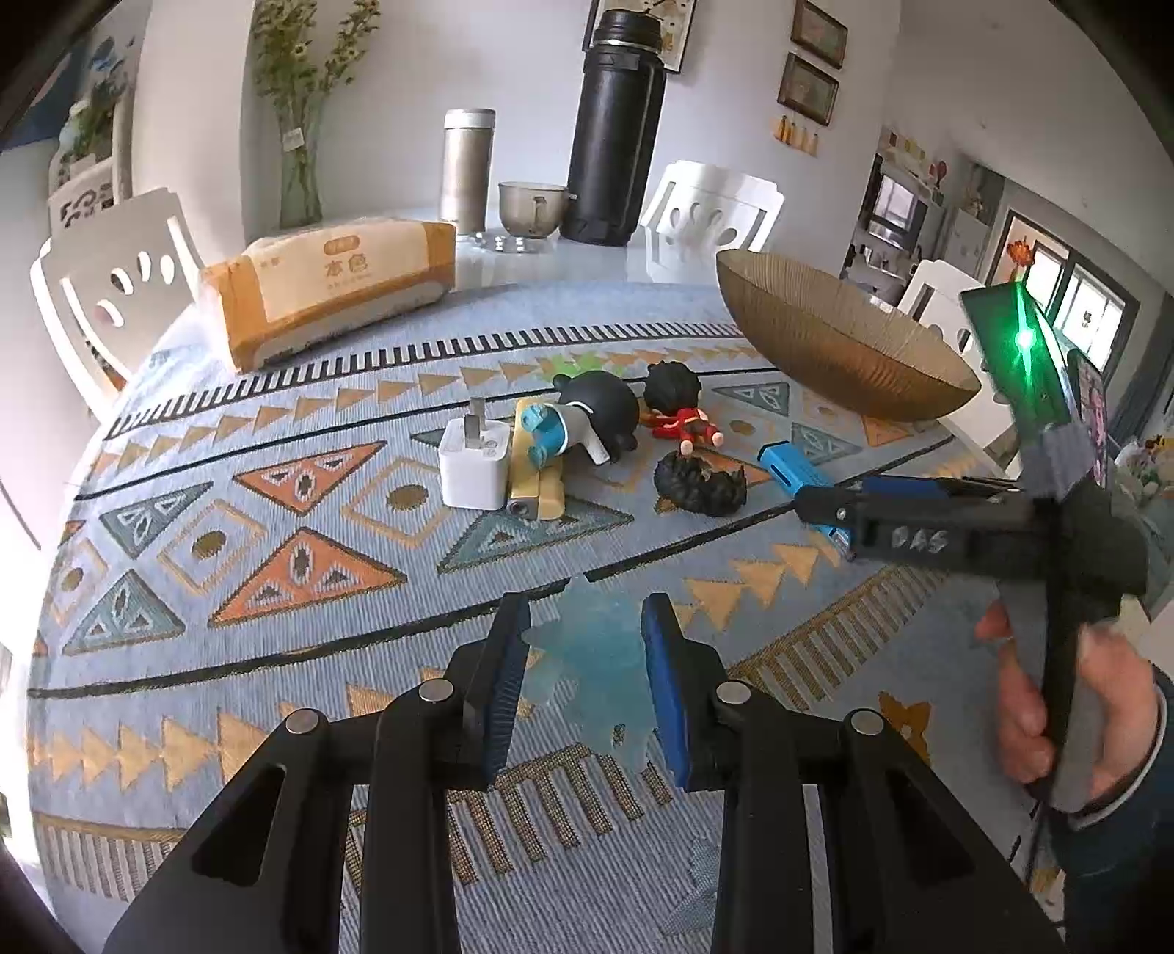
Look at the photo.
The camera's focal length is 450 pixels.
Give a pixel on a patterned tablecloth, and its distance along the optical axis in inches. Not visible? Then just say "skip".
[294, 514], 6.7 inches
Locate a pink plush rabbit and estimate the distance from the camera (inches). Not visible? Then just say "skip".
skip
